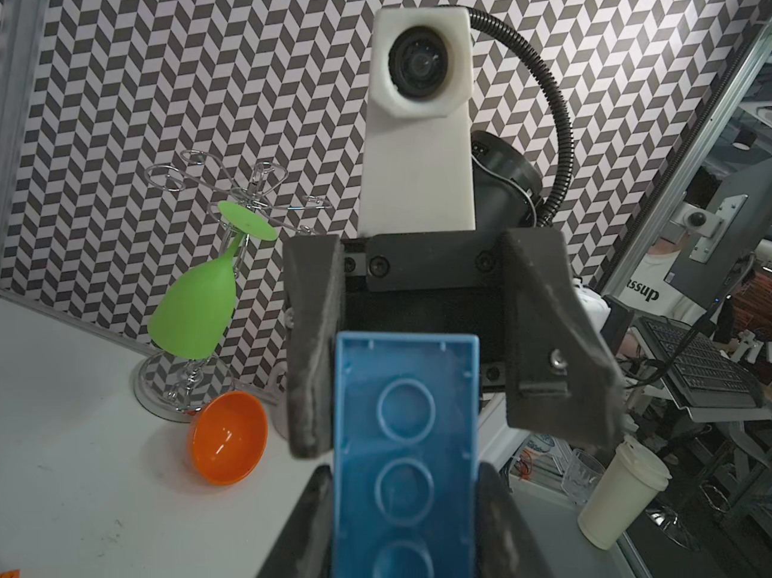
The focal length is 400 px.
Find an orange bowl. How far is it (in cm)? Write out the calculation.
Position in the image: (230, 424)
Edges: (202, 410), (256, 464)
Apparent span = √((256 − 202)² + (464 − 410)²) = 76 px
Real span ≈ 10.3 cm
Depth = focal length × real span ÷ apparent span = 400 × 10.3 ÷ 76 = 54.2 cm
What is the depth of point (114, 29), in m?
0.614
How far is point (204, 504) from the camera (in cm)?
50.6
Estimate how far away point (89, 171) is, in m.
0.671
